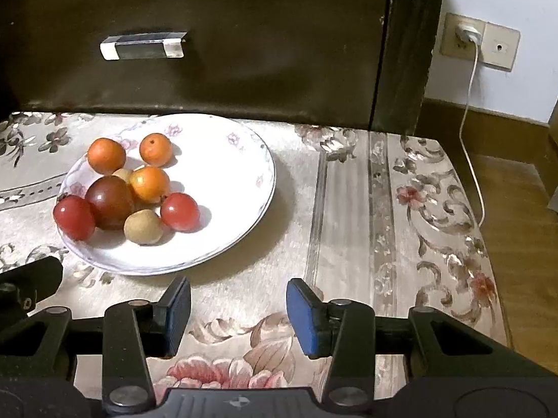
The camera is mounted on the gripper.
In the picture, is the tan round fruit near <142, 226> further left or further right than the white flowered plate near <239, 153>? Left.
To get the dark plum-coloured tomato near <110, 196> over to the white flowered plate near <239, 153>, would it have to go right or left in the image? Right.
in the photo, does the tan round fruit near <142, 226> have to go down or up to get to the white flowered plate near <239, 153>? Up.
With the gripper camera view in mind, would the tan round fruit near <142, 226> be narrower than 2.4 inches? Yes.
